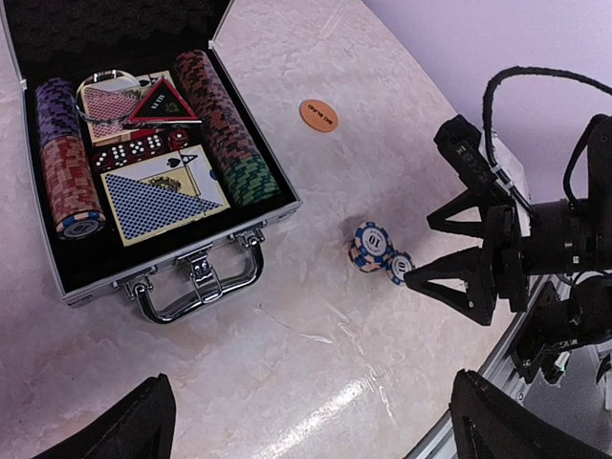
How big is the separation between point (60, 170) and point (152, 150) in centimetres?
8.3

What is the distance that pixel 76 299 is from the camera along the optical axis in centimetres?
19.0

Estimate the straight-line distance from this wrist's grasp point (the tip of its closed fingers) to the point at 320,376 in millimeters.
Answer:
188

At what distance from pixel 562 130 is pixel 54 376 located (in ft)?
2.424

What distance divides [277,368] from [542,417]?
41.9 centimetres

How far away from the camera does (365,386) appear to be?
0.280 m

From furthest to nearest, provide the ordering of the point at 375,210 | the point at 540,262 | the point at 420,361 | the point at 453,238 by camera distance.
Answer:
the point at 453,238
the point at 375,210
the point at 420,361
the point at 540,262

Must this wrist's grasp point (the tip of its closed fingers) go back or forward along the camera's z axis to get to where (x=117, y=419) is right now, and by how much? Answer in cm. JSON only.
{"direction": "back", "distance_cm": 2.9}

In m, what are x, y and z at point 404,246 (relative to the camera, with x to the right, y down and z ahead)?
(0.107, 0.018, 0.363)

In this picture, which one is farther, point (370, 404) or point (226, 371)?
point (370, 404)

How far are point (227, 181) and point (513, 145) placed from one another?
0.542 metres

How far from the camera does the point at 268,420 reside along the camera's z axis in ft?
0.769

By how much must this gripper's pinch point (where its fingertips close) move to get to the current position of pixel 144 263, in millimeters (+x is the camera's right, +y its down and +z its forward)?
(-113, -28, 119)

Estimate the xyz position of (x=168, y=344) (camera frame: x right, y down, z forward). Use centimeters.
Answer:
(-10.3, 8.5, 22.7)

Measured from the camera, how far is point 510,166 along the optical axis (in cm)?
20.0

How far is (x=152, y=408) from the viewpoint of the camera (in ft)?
0.263

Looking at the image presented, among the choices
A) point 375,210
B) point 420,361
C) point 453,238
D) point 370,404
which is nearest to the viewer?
point 370,404

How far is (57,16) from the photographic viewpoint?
18.1cm

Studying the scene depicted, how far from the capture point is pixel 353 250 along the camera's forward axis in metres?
0.318

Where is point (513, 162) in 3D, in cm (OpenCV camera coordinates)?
(14.8, -4.8, 20.7)

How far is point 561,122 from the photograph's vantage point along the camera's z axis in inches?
17.74

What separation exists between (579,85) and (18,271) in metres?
0.759

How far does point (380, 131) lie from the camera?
1.393ft

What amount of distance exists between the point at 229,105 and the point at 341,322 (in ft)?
0.715

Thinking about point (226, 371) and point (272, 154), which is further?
point (272, 154)

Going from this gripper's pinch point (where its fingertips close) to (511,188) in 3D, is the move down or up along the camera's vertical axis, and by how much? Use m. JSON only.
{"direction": "up", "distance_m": 0.078}
